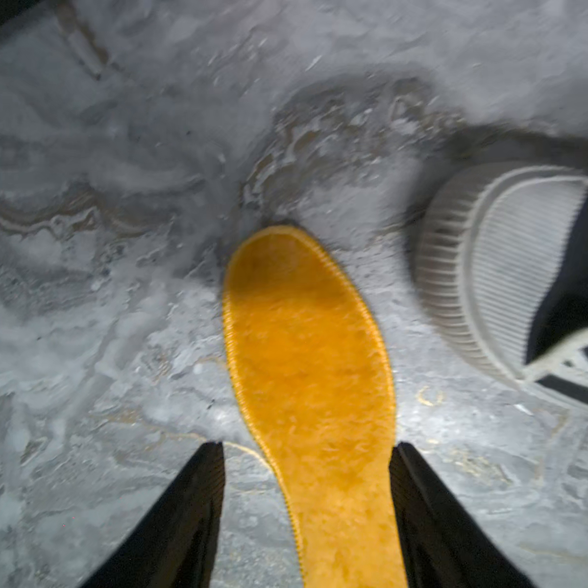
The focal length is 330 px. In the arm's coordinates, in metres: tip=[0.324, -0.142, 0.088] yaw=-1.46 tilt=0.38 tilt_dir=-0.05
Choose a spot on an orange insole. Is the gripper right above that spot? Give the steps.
Orange insole: pixel (307, 358)
Going straight down, the gripper lands at: (300, 373)
Error right in the image ≈ 0.004 m
Error up in the image ≈ 0.007 m
Image right, in the arm's axes = (cos(yaw), sin(yaw)) = (cos(-1.46), sin(-1.46)) = (0.111, -0.994)
Image up, in the arm's axes = (-sin(yaw), cos(yaw)) = (0.994, 0.111)
Move = error right × image right + error up × image up = 0.004 × (0.111, -0.994) + 0.007 × (0.994, 0.111) = (0.007, -0.003) m
Target = tip + move = (0.324, -0.142) + (0.007, -0.003) = (0.331, -0.145) m
Distance to move = √(0.007² + (-0.003)²) = 0.008 m
Lined up (within 0.02 m)? 0.008 < 0.02, so yes
